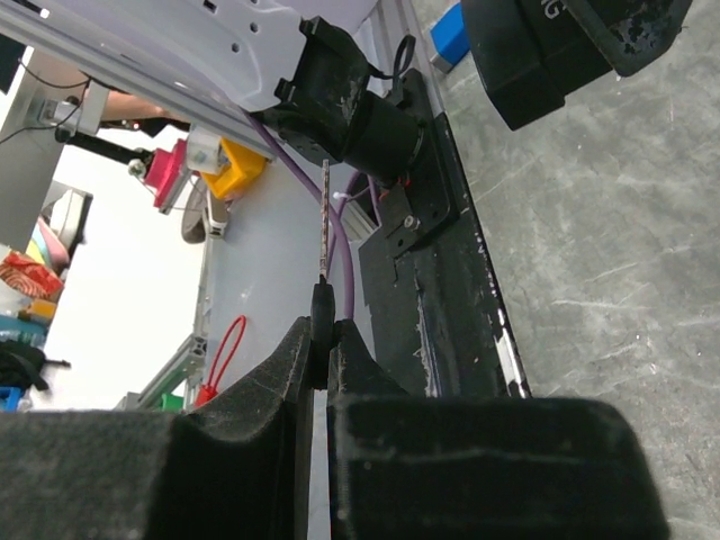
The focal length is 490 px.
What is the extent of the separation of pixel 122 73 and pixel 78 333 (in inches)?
82.72

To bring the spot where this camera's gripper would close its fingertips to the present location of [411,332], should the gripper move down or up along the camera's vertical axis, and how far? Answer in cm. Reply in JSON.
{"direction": "down", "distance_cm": 2.8}

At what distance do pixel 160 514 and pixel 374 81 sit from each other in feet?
1.888

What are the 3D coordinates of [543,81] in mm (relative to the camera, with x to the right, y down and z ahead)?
(51, -52, 136)

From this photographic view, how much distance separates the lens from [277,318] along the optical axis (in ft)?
1.845

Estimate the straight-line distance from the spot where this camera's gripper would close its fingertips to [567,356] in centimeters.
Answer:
16.8

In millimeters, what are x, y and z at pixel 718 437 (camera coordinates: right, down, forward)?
(144, 67, 199)

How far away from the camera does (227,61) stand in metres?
0.319

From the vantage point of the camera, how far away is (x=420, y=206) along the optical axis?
396mm

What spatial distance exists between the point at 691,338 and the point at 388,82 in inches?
15.91

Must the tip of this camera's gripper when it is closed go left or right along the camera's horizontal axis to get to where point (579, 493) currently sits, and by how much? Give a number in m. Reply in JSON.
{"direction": "right", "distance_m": 0.023}

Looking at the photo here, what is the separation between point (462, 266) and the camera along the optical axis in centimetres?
34.9

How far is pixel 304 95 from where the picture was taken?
0.344 m

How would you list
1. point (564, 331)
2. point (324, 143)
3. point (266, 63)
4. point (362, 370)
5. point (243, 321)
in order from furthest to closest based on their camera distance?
point (243, 321)
point (324, 143)
point (266, 63)
point (564, 331)
point (362, 370)

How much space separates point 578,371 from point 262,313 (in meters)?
0.422

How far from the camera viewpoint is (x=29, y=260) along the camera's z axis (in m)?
2.585

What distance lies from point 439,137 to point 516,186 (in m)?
0.112

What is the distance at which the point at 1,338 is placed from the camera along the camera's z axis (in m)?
2.279

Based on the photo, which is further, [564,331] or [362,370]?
[564,331]

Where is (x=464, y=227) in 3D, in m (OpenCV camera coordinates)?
(0.076, -0.031, 0.360)

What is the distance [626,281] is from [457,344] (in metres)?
0.114

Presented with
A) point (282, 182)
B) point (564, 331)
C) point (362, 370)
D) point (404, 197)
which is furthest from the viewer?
point (282, 182)

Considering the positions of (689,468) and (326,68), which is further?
(326,68)

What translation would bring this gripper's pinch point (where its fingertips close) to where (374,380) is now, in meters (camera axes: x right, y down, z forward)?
(0.012, 0.003, -0.057)

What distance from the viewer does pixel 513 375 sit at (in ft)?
0.938

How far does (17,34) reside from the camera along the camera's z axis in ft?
1.896

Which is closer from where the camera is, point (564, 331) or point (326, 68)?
point (564, 331)
